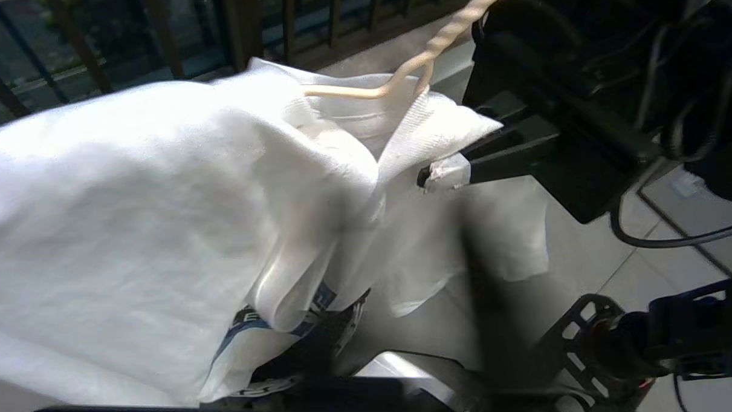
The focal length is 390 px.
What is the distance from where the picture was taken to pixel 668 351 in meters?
0.463

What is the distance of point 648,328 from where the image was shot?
49.7 centimetres

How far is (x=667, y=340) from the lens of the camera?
466 millimetres

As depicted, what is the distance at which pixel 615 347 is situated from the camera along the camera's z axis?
1.771 feet

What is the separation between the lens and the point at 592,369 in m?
0.586

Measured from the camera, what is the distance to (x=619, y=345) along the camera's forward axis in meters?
0.533

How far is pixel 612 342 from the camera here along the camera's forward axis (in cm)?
54.5

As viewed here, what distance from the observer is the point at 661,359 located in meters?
0.472

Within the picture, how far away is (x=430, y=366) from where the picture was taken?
2.270 feet
